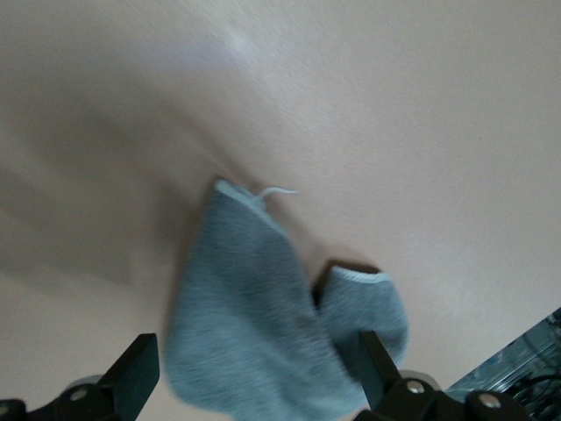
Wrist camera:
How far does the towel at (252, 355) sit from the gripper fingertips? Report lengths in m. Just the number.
0.077

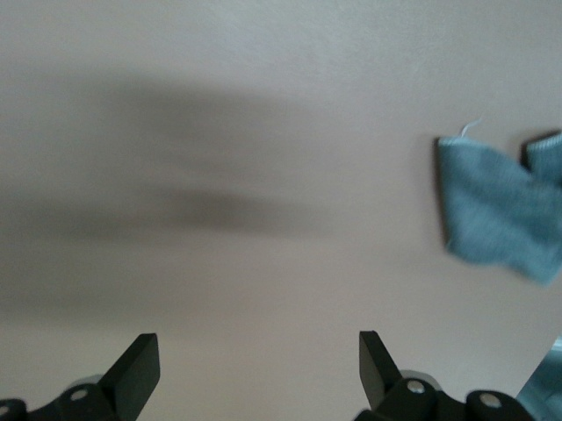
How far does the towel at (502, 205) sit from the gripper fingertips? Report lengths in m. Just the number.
0.312

